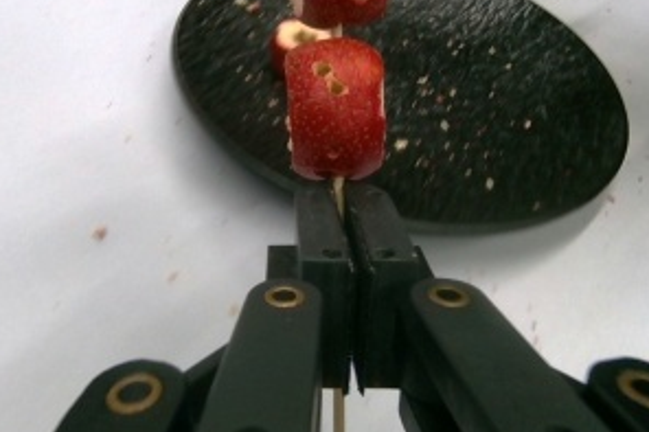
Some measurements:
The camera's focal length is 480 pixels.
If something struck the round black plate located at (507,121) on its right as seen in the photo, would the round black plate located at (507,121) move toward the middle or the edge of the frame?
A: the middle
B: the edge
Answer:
A: the middle
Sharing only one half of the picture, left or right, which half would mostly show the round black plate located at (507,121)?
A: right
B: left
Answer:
A: right
